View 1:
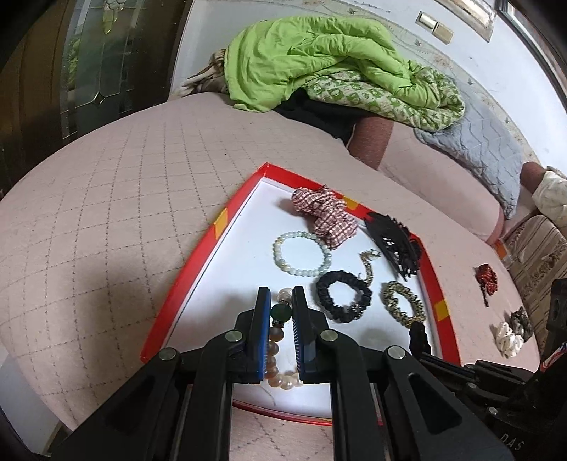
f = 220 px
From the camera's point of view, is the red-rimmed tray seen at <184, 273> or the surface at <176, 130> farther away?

the surface at <176, 130>

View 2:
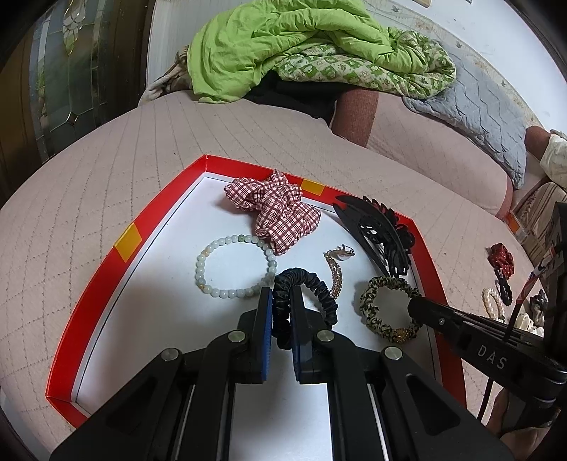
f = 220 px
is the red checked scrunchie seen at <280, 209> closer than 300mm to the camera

yes

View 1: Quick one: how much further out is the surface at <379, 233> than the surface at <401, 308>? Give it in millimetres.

approximately 67mm

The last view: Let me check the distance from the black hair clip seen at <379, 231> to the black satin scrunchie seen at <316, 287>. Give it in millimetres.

approximately 101mm

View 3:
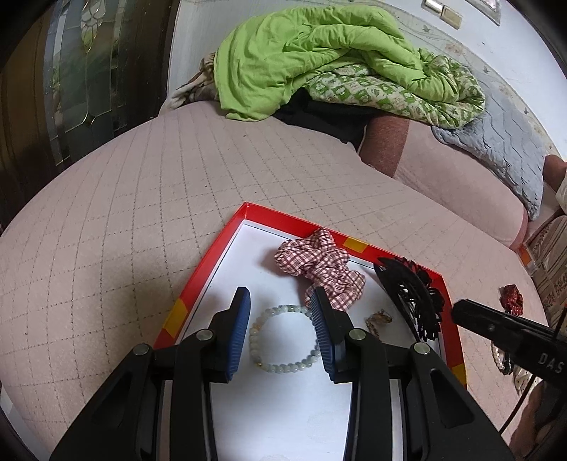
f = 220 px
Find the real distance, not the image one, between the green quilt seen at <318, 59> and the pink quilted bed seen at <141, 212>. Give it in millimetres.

approximately 546mm

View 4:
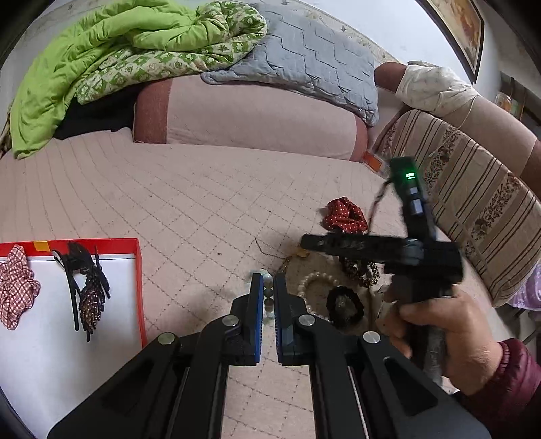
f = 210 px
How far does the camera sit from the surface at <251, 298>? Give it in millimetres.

approximately 94mm

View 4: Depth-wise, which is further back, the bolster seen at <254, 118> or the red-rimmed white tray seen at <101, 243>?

the bolster

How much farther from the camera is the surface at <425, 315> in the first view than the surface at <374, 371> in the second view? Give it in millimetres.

144mm

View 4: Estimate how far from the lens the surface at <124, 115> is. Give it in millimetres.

approximately 409mm

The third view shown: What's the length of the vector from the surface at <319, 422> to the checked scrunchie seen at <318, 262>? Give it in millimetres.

approximately 126mm

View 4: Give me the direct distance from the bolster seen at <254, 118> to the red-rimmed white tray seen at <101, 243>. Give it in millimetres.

approximately 483mm

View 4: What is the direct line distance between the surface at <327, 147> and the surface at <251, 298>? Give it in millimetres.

approximately 654mm

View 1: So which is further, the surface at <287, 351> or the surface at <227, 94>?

the surface at <227, 94>

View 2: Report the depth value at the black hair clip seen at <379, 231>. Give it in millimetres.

approximately 196mm

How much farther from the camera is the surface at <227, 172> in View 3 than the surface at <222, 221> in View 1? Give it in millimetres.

130mm

